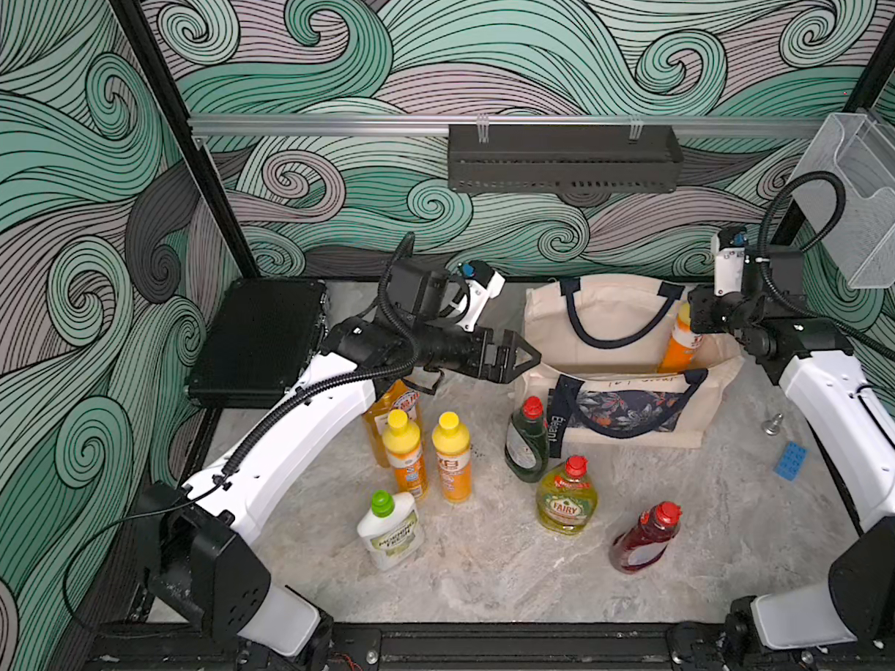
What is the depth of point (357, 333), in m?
0.554
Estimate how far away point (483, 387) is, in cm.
105.1
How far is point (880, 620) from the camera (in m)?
0.427
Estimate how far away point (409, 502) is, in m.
0.752
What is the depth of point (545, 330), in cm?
95.1
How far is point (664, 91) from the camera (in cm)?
94.2
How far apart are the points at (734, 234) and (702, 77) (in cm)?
37.6
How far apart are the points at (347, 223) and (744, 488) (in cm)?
93.2
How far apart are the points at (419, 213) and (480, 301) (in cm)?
53.0
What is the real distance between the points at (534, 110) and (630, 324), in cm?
42.4
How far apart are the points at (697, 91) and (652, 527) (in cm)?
73.7
